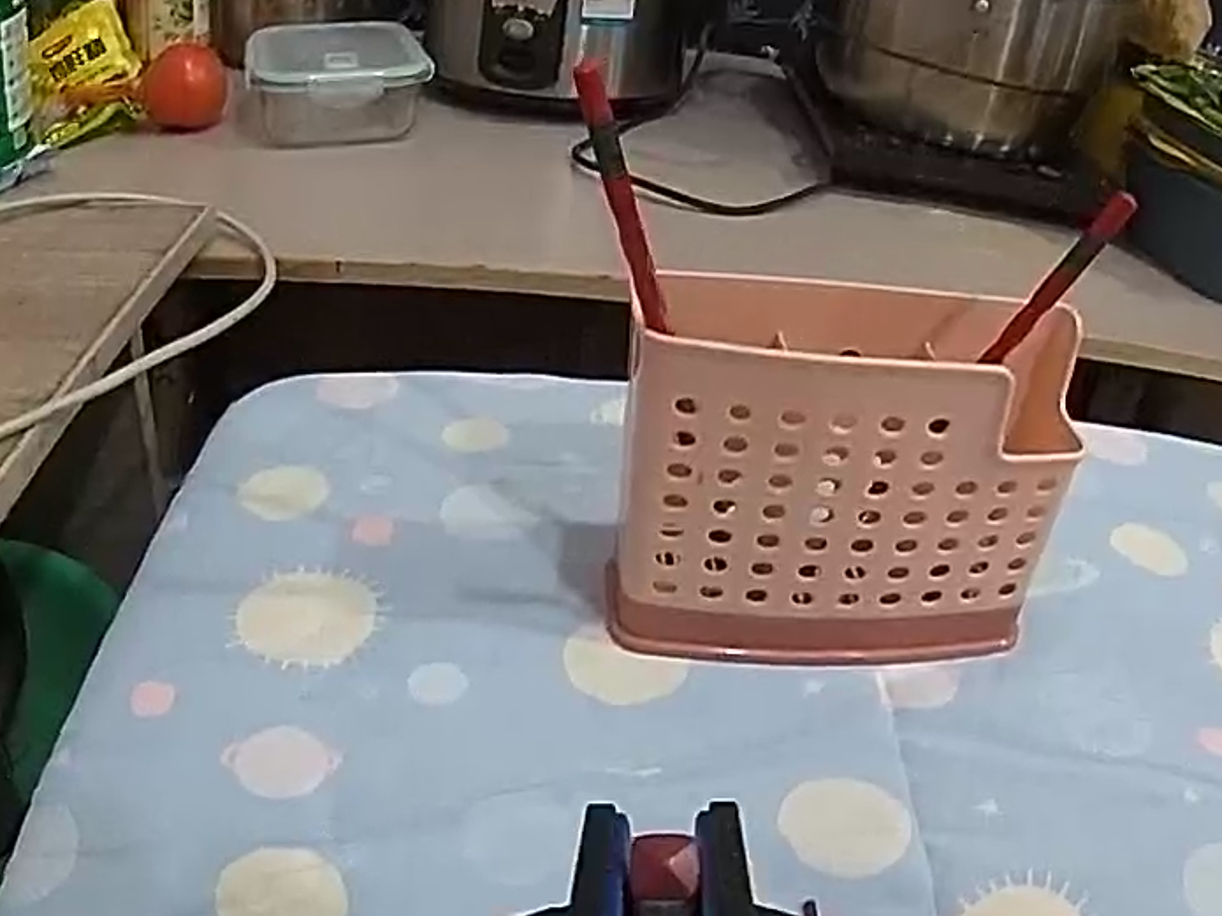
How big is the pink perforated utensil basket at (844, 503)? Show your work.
Real size ≈ 15.7 cm
Opposite edges: (833, 661), (865, 288)
Size in pixels = √((865 - 833)² + (661 - 288)²) = 374 px
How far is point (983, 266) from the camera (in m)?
0.77
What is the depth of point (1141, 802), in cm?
40.3
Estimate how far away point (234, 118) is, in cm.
83.3
